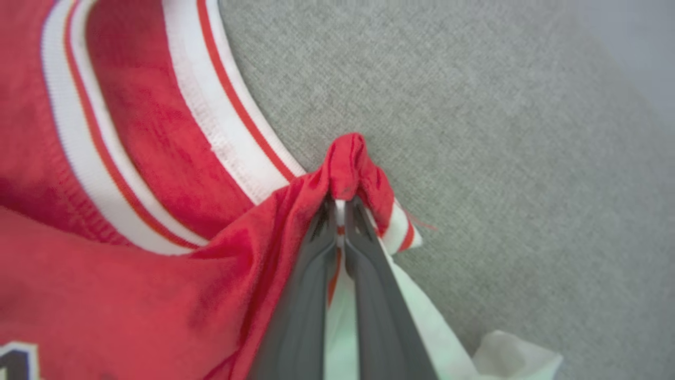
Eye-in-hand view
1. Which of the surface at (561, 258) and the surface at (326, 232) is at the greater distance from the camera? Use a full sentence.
Ranking the surface at (561, 258) and the surface at (326, 232) by depth, the farther comes out as the surface at (561, 258).
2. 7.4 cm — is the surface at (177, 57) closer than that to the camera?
nope
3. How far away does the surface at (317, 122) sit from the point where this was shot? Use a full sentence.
The surface at (317, 122) is at a depth of 10.2 cm.
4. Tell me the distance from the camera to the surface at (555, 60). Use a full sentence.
The scene depth at the surface at (555, 60) is 12.1 cm.
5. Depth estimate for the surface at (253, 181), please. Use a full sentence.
The scene depth at the surface at (253, 181) is 9.6 cm.
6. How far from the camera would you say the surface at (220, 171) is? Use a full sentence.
The distance from the camera to the surface at (220, 171) is 9.5 cm.
